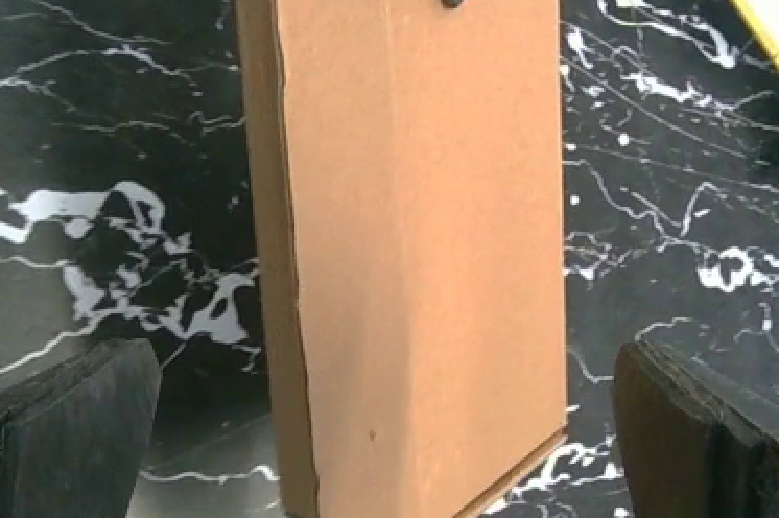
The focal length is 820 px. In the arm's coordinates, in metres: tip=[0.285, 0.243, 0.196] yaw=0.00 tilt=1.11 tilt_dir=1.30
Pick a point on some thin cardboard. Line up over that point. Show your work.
Thin cardboard: at (404, 115)
Where the gripper would land: (328, 362)
Offset right in the picture ≈ 0.022 m
Offset up in the picture ≈ 0.059 m
Picture right, in the arm's axes = (cos(yaw), sin(yaw)) = (cos(0.00), sin(0.00)) = (1.000, 0.000)
Picture up, in the arm's axes = (-sin(yaw), cos(yaw)) = (0.000, 1.000)
Move = offset right · picture right + offset up · picture up = 0.022 · (1.000, 0.000) + 0.059 · (0.000, 1.000) = (0.022, 0.059) m
New position = tip + move = (0.285, 0.243) + (0.022, 0.059) = (0.307, 0.302) m
Distance to move = √(0.022² + 0.059²) = 0.063 m
Lined up to begin with (within 0.02 m)? 0.063 ≥ 0.02, so no
